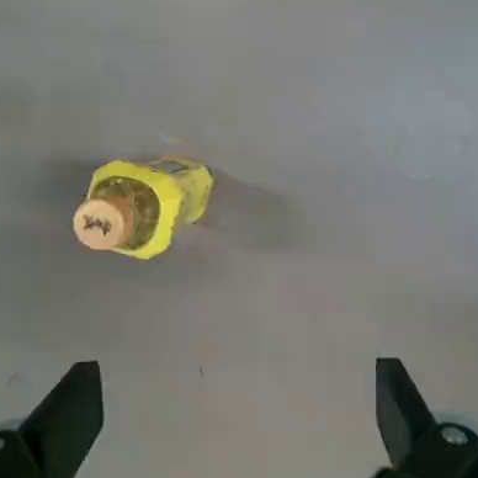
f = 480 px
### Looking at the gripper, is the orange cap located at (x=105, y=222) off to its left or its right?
Easy: left.

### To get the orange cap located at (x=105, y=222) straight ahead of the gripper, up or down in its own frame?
The gripper should go up.

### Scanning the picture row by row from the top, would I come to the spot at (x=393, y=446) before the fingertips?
No.

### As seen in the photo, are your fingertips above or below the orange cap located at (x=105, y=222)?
The fingertips appear below the orange cap located at (x=105, y=222) in the photo.

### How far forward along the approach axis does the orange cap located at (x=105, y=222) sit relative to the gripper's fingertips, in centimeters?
Around 11.4 cm forward.

